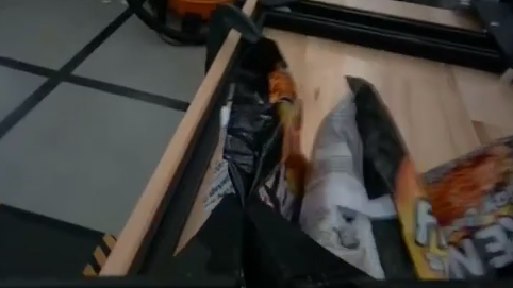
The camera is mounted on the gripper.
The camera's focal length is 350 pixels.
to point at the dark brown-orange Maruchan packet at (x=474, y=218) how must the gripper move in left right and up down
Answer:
Right 11 cm, then down 3 cm
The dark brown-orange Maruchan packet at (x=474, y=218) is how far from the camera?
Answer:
Around 16 cm
